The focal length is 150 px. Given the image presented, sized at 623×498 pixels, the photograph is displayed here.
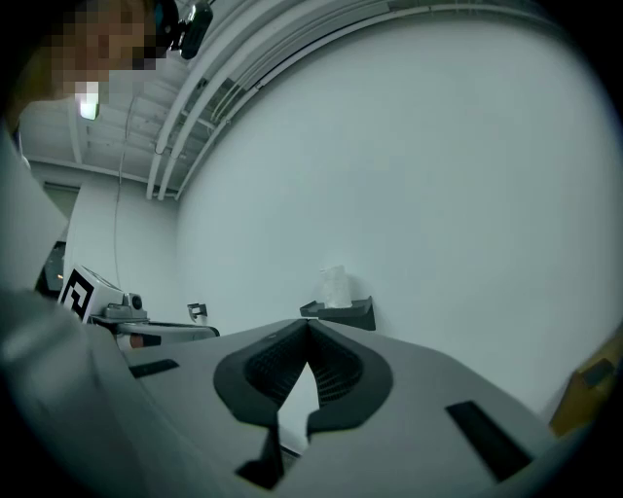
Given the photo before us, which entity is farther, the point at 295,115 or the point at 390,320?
the point at 295,115

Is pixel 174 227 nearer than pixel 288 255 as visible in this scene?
No

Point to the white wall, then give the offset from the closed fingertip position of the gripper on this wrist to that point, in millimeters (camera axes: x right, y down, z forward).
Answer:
(438, 176), offset (353, -240, 189)

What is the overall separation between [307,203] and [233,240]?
50.7 centimetres

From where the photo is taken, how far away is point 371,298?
374 mm

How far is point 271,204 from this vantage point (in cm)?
62.0

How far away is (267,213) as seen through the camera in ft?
2.060

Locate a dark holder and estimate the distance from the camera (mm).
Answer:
[349,314], 313 mm

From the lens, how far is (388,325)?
13.46 inches

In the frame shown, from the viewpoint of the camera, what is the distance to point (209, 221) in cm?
100.1

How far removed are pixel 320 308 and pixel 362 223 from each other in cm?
26.3

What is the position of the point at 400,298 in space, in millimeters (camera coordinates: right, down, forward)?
(237, 135, 335)

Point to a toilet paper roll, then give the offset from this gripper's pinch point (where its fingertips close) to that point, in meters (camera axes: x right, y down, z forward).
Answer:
(336,287), offset (0.072, 0.046, 0.237)

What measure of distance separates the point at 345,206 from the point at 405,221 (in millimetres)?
180

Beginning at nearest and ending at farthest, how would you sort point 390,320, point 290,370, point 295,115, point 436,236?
1. point 290,370
2. point 436,236
3. point 390,320
4. point 295,115

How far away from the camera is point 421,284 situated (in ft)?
1.021

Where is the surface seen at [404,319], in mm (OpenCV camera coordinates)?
(249, 192, 323)

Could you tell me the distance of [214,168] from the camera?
109.1 cm

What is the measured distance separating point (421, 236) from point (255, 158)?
2.830ft

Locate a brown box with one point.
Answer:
(586,394)

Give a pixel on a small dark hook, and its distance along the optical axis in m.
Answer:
(197, 312), 0.994 m

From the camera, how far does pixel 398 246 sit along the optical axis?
350 mm
